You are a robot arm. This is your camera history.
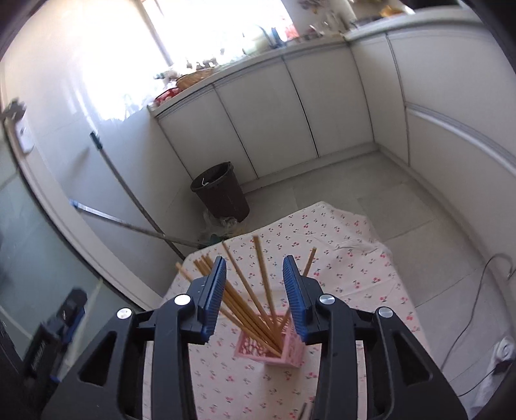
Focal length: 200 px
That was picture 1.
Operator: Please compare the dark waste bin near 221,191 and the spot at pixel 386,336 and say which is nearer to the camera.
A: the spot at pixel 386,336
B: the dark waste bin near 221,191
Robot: A
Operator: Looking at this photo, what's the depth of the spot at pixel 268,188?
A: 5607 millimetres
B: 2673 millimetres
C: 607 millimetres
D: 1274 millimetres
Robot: D
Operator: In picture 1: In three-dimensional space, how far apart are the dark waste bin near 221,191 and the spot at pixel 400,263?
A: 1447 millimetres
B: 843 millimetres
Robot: B
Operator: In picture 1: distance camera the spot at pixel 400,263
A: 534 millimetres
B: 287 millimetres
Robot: A
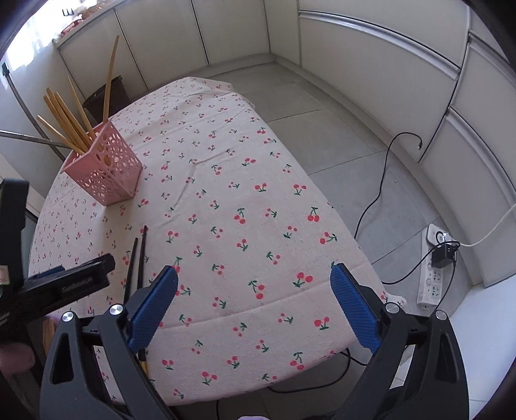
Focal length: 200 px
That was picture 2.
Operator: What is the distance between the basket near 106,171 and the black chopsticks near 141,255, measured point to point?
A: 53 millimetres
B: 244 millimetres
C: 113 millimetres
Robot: C
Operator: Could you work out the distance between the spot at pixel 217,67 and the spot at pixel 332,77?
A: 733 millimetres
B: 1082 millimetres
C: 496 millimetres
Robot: A
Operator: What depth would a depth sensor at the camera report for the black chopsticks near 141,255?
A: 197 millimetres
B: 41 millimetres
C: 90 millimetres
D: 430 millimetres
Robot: A
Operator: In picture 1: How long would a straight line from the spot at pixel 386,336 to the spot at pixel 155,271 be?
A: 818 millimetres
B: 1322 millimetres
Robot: A
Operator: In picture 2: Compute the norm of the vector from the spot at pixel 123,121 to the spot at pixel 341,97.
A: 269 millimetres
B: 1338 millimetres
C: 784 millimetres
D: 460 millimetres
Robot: C
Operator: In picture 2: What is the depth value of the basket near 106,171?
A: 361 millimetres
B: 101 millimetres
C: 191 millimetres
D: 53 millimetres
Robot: C
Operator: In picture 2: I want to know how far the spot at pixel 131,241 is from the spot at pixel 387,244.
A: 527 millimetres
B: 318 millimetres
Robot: A
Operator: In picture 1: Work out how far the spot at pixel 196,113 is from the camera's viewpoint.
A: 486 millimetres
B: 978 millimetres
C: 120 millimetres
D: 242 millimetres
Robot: B
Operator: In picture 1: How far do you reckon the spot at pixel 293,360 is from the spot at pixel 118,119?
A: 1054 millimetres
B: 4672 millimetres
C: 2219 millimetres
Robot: A
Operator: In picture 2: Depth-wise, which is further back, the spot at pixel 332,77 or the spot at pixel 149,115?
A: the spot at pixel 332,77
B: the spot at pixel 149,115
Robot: A
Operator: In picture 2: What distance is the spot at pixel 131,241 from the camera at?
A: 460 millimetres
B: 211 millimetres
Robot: B
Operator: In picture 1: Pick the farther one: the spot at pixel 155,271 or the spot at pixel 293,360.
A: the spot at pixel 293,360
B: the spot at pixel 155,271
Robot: B
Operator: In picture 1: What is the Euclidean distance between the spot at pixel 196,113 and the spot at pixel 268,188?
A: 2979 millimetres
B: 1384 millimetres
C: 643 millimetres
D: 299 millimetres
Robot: C
